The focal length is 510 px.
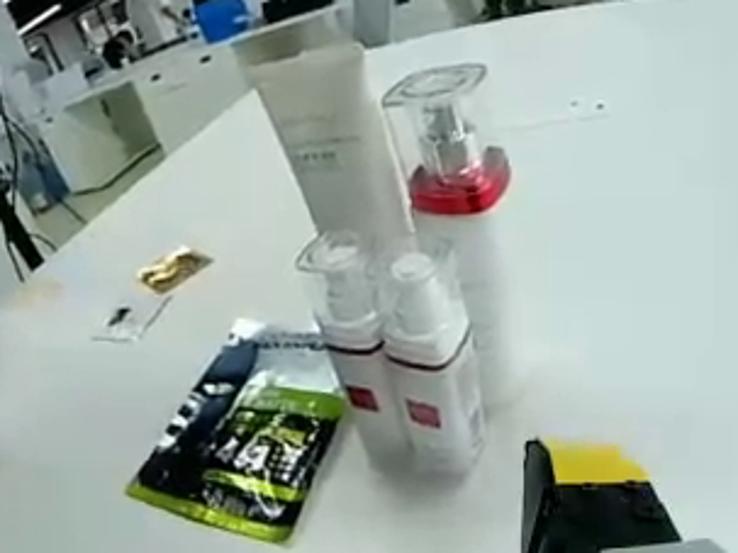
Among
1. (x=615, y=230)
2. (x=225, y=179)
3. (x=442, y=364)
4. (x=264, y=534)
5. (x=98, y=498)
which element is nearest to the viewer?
(x=442, y=364)

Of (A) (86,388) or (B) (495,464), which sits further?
(A) (86,388)

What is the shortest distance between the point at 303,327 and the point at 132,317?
188mm

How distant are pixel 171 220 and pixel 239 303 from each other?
0.870ft

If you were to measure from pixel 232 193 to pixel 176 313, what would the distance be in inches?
9.53

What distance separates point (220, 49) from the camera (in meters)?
2.50

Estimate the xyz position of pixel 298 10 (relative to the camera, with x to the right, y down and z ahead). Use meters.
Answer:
(-0.322, -1.435, 2.525)

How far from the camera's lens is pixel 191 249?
1.745 feet

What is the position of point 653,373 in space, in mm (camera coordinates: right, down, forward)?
(159, 54, 247)

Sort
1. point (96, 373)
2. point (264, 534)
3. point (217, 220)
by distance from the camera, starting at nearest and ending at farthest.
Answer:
point (264, 534) < point (96, 373) < point (217, 220)

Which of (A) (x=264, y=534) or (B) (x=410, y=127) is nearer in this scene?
(B) (x=410, y=127)

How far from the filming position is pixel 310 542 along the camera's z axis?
22.7cm

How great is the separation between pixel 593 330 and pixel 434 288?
159mm

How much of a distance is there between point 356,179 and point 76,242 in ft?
2.00

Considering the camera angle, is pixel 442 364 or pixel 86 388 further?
pixel 86 388

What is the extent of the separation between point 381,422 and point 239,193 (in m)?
0.45

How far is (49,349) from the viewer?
1.426ft

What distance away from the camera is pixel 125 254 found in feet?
1.87

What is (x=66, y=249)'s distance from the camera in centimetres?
64.9

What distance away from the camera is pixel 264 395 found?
0.31m

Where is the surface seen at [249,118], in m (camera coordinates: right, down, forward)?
(-0.219, -0.300, 0.924)

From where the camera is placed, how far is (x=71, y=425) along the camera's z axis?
334 millimetres

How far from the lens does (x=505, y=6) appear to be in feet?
10.84
